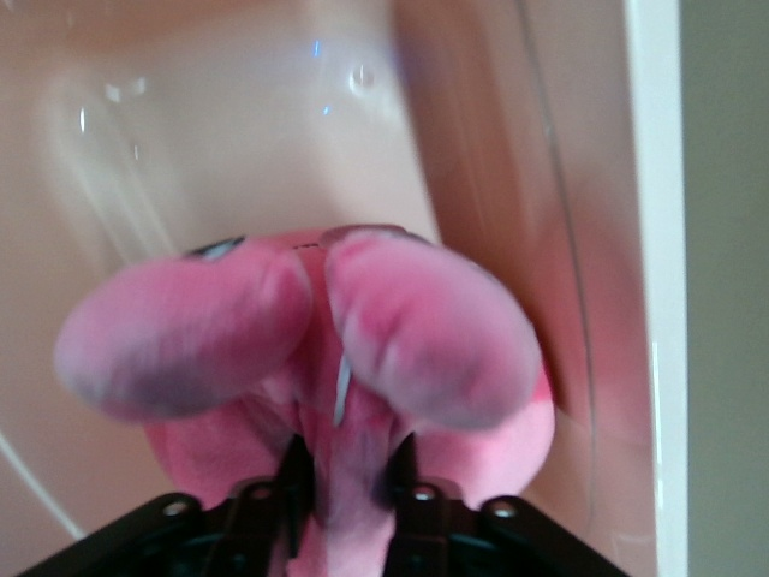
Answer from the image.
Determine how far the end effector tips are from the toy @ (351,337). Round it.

2 inches

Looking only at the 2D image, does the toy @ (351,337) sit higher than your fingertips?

yes

